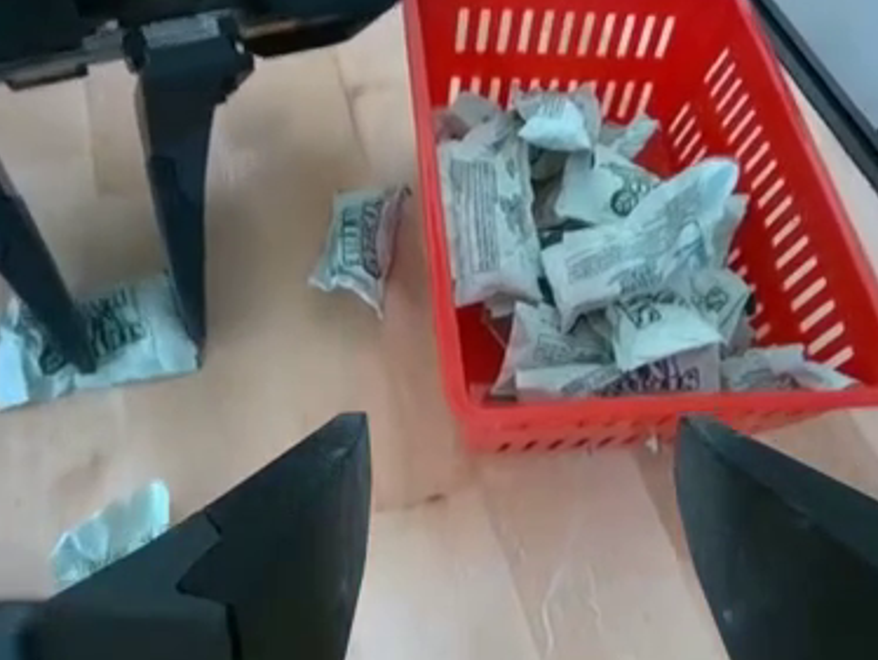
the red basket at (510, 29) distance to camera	25 cm
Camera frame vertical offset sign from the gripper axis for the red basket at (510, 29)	up
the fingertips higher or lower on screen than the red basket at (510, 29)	lower
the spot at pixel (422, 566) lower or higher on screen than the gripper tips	lower
